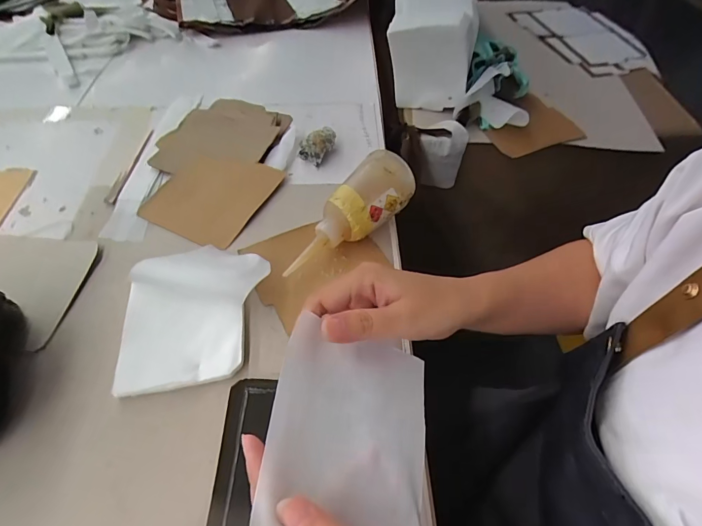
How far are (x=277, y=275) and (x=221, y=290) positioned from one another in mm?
58

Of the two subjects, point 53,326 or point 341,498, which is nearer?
point 341,498

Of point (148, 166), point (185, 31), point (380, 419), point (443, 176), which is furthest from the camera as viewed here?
point (185, 31)

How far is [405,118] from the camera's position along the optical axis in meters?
0.66

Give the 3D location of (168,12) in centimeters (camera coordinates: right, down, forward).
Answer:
(-34.1, -46.8, 73.0)

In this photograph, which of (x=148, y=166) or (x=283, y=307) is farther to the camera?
(x=148, y=166)

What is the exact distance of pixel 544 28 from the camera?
83.8 centimetres

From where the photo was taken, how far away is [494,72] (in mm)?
572

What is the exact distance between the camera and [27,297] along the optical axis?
1.267 ft

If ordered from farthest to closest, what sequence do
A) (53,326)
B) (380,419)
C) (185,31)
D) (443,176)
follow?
(185,31) > (443,176) > (53,326) > (380,419)

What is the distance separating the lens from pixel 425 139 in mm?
587

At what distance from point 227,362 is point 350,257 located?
163 mm

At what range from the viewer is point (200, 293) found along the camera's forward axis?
36.9 cm

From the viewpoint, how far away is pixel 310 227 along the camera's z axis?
1.410 feet

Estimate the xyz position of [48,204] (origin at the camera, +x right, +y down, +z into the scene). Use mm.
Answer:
(-362, -70, 468)

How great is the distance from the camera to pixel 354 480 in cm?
22.8

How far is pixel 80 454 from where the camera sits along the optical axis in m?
0.31

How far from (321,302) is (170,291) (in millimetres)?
184

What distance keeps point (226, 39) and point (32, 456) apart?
2.251 ft

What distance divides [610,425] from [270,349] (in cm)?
26.6

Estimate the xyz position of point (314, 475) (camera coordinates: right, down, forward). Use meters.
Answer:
(-0.020, 0.118, 0.218)

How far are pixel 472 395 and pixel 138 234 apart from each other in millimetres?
453

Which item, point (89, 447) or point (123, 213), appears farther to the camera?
point (123, 213)
